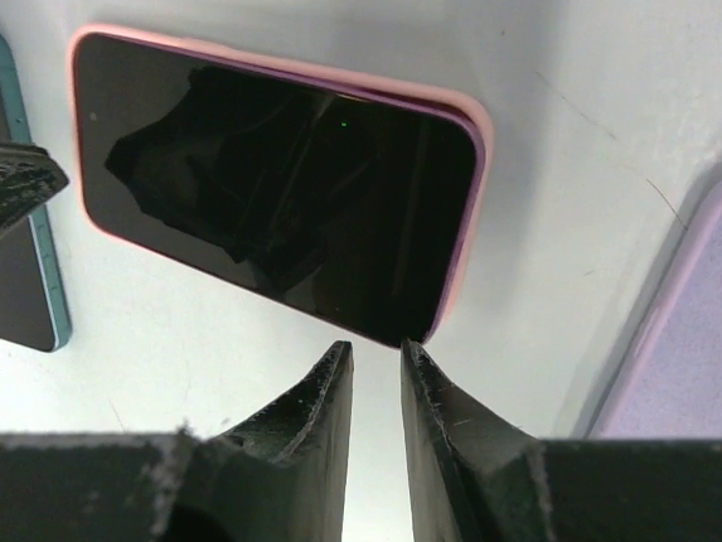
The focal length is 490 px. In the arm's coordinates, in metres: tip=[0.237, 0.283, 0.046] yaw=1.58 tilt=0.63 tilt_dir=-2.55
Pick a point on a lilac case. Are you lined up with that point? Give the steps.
Lilac case: pixel (697, 376)
Where the gripper would land, going straight down: (395, 331)
Error right in the picture ≈ 0.091 m
Error up in the picture ≈ -0.007 m
Picture right, in the arm's axes = (cos(yaw), sin(yaw)) = (cos(1.58), sin(1.58)) = (-0.009, 1.000)
Picture up, in the arm's axes = (-sin(yaw), cos(yaw)) = (-1.000, -0.009)
Move = error right * picture right + error up * picture up = 0.091 * (-0.009, 1.000) + (-0.007) * (-1.000, -0.009) = (0.006, 0.091) m
Target = tip + move = (0.237, 0.283) + (0.006, 0.091) = (0.243, 0.374) m
Distance to move = sqrt(0.006^2 + 0.091^2) = 0.091 m
Lined up (within 0.02 m)? 0.091 >= 0.02, so no
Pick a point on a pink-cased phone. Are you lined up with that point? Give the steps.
Pink-cased phone: pixel (451, 105)
Where the gripper would land, going straight down: (395, 331)
Error right in the picture ≈ 0.015 m
Error up in the picture ≈ 0.070 m
Picture right, in the arm's axes = (cos(yaw), sin(yaw)) = (cos(1.58), sin(1.58)) = (-0.009, 1.000)
Picture up, in the arm's axes = (-sin(yaw), cos(yaw)) = (-1.000, -0.009)
Move = error right * picture right + error up * picture up = 0.015 * (-0.009, 1.000) + 0.070 * (-1.000, -0.009) = (-0.070, 0.014) m
Target = tip + move = (0.237, 0.283) + (-0.070, 0.014) = (0.167, 0.297) m
Distance to move = sqrt((-0.070)^2 + 0.014^2) = 0.071 m
Lined up (within 0.02 m)? 0.071 >= 0.02, so no
